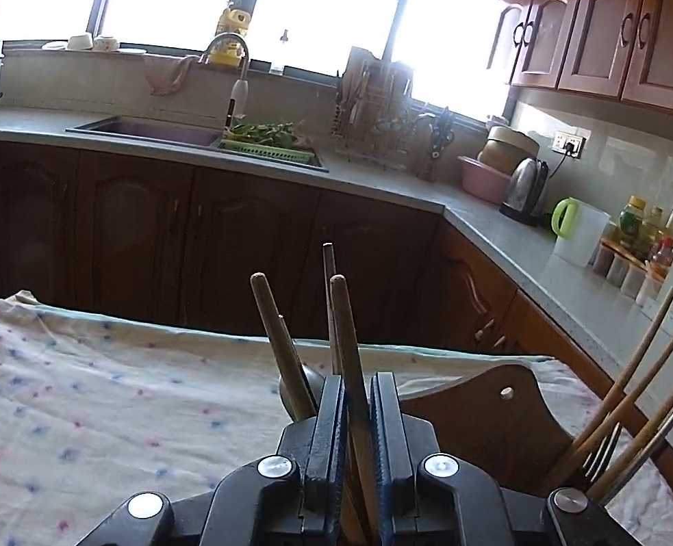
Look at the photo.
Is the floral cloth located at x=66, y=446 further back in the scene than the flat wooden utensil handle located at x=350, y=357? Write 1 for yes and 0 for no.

1

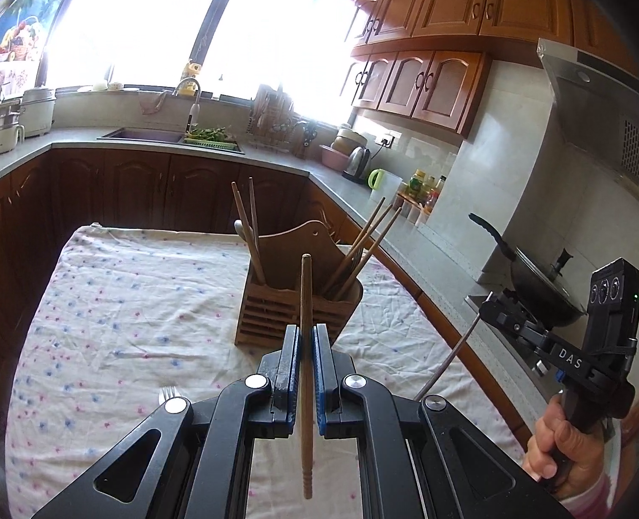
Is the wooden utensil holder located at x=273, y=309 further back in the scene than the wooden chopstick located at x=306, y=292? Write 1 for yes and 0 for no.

1

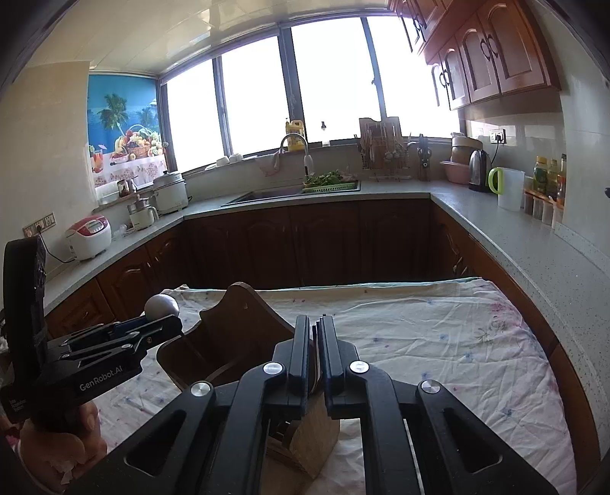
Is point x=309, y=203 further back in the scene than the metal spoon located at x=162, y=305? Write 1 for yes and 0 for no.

1

